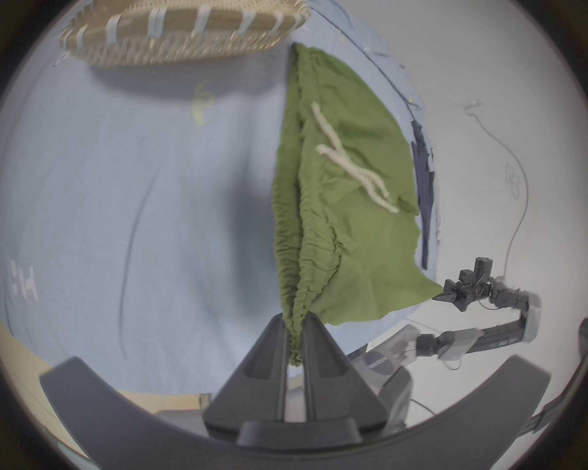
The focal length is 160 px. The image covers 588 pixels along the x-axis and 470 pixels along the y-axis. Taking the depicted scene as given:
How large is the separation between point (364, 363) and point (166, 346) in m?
0.34

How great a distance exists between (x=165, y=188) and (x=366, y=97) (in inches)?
14.47

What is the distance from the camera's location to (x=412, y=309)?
1.575 ft

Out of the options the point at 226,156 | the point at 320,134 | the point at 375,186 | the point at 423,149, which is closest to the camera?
the point at 226,156

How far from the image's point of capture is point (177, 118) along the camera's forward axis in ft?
0.31

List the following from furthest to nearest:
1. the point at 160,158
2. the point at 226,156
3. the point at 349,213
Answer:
1. the point at 349,213
2. the point at 226,156
3. the point at 160,158

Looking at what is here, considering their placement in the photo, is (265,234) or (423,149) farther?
(423,149)

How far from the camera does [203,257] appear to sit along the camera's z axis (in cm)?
11.5

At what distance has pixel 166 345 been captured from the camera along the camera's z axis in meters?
0.09

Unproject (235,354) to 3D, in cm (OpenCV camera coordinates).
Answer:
(-5.7, 11.6, 12.6)

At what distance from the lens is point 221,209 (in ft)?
0.40

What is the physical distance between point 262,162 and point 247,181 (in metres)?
0.03

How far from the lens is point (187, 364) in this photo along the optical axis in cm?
10.0

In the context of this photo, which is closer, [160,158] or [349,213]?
[160,158]

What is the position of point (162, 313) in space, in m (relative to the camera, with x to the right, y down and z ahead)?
(-0.104, 0.062, 0.093)

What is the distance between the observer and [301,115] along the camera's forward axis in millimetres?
148

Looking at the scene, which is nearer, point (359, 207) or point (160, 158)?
point (160, 158)

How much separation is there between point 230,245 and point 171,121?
0.12 m

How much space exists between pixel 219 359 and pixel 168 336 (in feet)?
0.17

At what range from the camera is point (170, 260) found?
0.327ft

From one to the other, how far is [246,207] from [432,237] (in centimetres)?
94.6

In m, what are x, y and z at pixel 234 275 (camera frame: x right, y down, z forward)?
(-0.052, 0.035, 0.129)

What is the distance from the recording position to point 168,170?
9.7 cm
